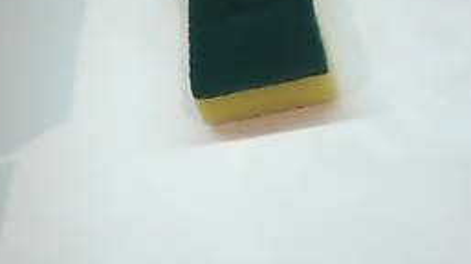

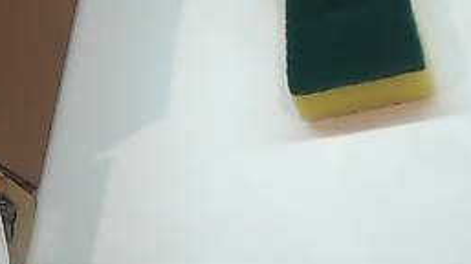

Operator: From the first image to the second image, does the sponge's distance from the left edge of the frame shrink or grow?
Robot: Grow.
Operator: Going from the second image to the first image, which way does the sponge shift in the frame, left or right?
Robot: Left.
